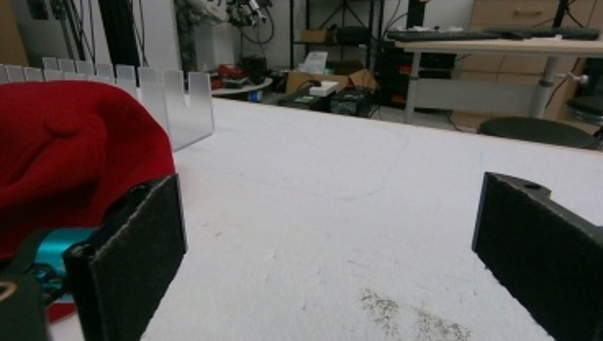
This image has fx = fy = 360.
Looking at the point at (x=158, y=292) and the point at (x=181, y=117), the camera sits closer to the point at (x=158, y=292).
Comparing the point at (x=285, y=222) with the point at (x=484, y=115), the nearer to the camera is the point at (x=285, y=222).
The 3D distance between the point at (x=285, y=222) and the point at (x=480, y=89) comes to 180 cm.
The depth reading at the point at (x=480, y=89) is 175 cm.
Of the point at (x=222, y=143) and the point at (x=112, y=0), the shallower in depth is the point at (x=222, y=143).
